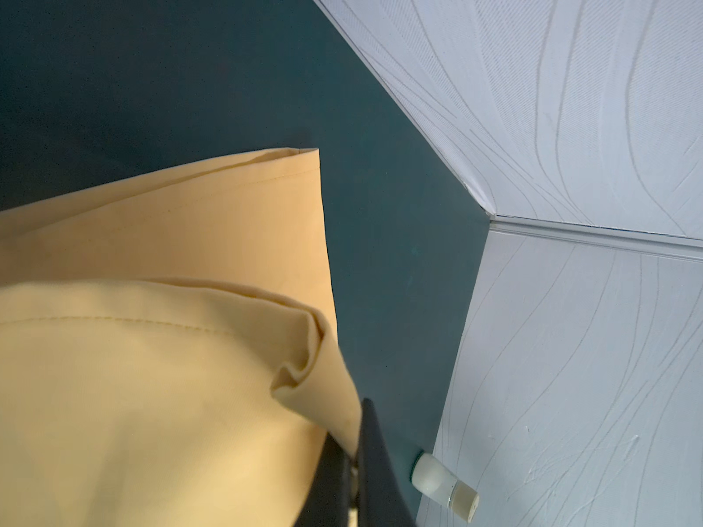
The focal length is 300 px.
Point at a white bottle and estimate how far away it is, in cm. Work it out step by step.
Pixel: (434, 480)
Edges: (435, 500), (455, 476)
Span in the image = sqrt((455 - 435)**2 + (500 - 476)**2) = 31 px
True span ~ 5.5 cm
Depth = focal length * true span / span in the image = 300 * 5.5 / 31 = 53.2 cm
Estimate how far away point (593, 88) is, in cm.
24.6
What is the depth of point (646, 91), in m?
0.23
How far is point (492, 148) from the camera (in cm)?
38.6
